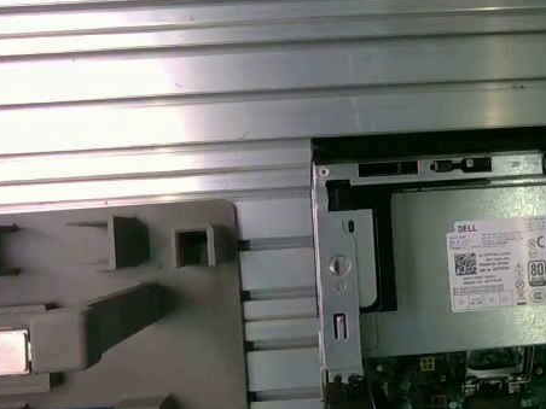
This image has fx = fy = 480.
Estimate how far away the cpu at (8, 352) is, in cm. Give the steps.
Actual span ≈ 3.3 cm
Opposite edges: (8, 329), (8, 374)
Span in the image = 374 − 329 = 45 px
Depth = focal length × actual span / span in the image = 480 × 3.3 / 45 = 35.2 cm
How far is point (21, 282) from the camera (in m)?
0.37
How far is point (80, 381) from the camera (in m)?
0.37
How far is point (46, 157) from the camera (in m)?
0.38
